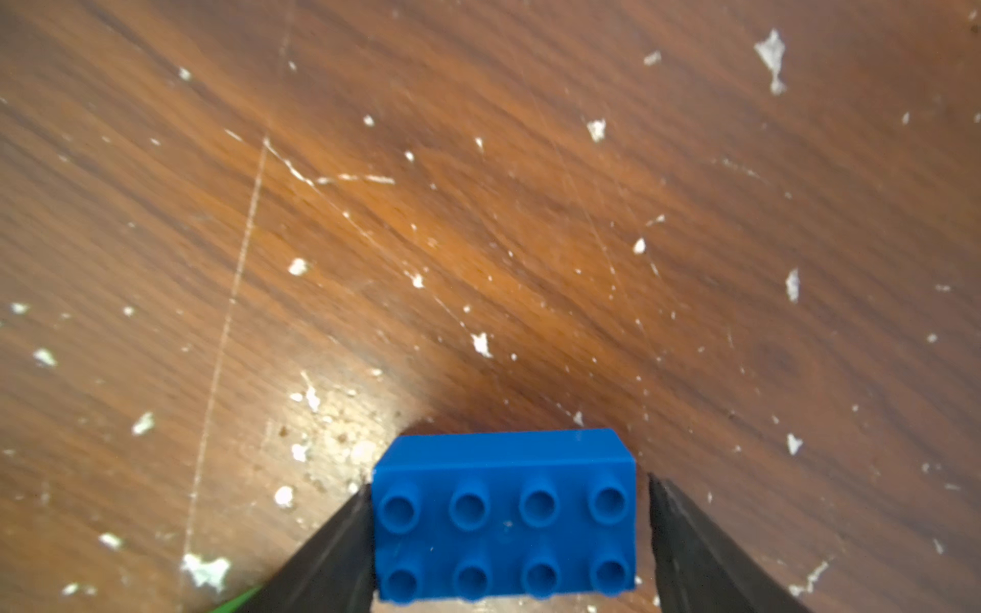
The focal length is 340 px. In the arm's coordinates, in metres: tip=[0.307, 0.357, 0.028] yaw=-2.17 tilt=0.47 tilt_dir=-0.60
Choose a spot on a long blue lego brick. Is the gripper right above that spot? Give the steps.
Long blue lego brick: at (506, 514)
Going straight down, the gripper lands at: (508, 505)
Error right in the picture ≈ 0.000 m
Error up in the picture ≈ 0.006 m (measured parallel to the ground, though from here the point appears below the landing spot)
Picture right, in the arm's axes = (cos(yaw), sin(yaw)) = (cos(-2.17), sin(-2.17)) = (-0.564, -0.826)
Picture up, in the arm's axes = (-sin(yaw), cos(yaw)) = (0.826, -0.564)
Move = error right * picture right + error up * picture up = 0.000 * (-0.564, -0.826) + 0.006 * (0.826, -0.564) = (0.005, -0.003) m
Goal = tip + move = (0.307, 0.357) + (0.005, -0.003) = (0.312, 0.354) m
Distance to move = sqrt(0.005^2 + (-0.003)^2) = 0.006 m
Lined up (within 0.02 m)? 0.006 < 0.02, so yes
